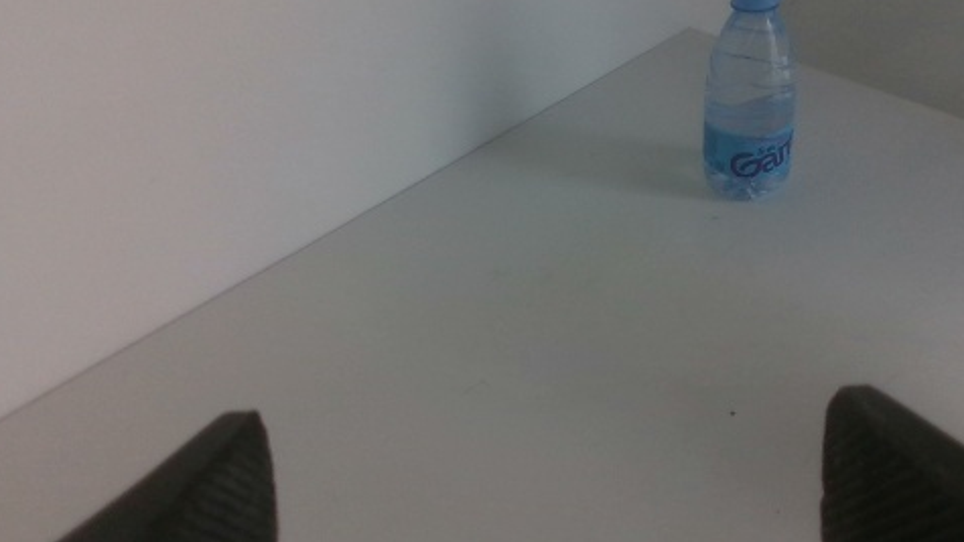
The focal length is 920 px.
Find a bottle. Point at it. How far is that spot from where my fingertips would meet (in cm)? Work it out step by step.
Where the fingertips would meet: at (556, 468), depth: about 11.9 cm
Bottle: at (749, 80), depth: about 62.2 cm
Ahead = object depth - fingertip depth = 62.2 - 11.9 = 50.3 cm
Right of the fingertips: about 14.8 cm
Down from the fingertips: about -13.2 cm
Distance = sqrt(ahead^2 + right^2 + down^2) = sqrt(50.3^2 + 14.8^2 + (-13.2)^2) = 54.1 cm
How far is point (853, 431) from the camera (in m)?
0.108
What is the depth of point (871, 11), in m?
0.919
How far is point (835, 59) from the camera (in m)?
0.986
